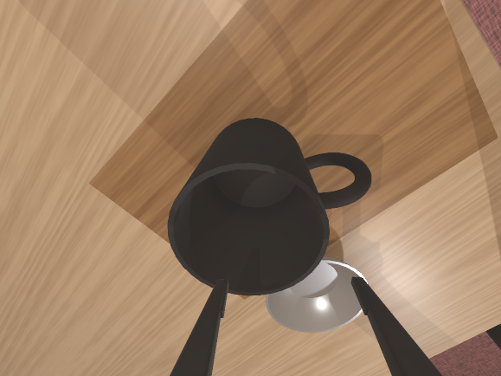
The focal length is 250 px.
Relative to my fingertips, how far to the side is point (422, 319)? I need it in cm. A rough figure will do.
20 right
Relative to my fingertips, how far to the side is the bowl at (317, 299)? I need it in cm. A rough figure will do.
5 right
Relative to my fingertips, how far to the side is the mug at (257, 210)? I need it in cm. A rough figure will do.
2 left
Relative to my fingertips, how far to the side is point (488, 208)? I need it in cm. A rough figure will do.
21 right
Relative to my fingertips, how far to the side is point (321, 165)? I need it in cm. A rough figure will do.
3 right
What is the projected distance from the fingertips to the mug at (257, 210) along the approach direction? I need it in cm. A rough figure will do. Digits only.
12
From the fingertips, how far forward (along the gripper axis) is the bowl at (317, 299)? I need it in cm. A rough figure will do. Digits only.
12
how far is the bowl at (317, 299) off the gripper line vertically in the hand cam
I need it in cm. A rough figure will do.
15 down
